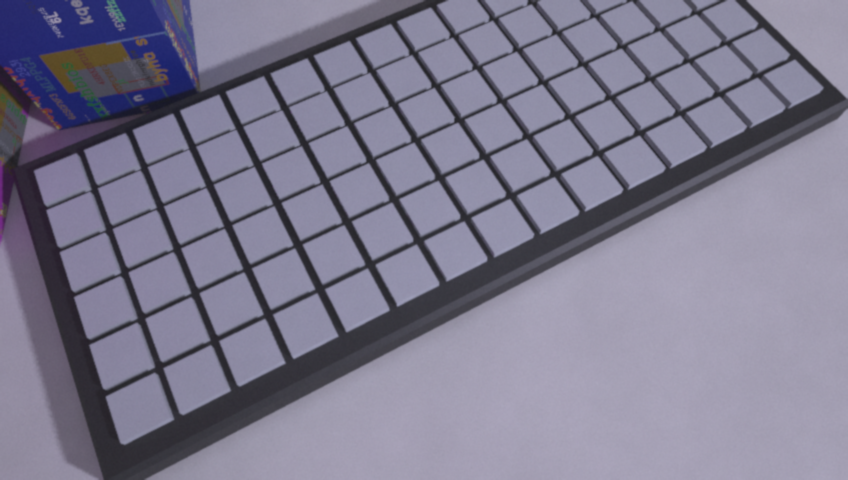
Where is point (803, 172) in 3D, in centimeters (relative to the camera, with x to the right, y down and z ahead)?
(15.0, -2.7, 25.6)

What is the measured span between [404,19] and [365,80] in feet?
0.116

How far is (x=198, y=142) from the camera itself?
24.8cm

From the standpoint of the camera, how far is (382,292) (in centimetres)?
22.2

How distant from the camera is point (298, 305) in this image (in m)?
0.217

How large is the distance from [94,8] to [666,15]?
0.720 ft

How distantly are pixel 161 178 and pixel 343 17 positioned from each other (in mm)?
114

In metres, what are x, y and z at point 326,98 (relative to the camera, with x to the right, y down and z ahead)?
(-0.038, -0.055, 0.254)

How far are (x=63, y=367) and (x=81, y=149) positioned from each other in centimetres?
8.3

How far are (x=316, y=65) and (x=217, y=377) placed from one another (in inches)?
5.16

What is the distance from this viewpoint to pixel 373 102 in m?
0.253

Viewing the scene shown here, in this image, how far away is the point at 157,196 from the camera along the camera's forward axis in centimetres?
24.0

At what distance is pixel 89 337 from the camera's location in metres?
0.214

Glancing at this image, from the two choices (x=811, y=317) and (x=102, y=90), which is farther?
(x=102, y=90)

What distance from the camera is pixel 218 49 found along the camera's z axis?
28.8cm

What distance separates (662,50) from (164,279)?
0.210 meters

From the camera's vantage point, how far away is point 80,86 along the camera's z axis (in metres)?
0.251

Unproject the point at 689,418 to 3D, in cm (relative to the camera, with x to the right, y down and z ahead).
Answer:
(8.8, 5.9, 21.6)

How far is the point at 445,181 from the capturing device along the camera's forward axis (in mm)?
240

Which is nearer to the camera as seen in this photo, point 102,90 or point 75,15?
point 75,15
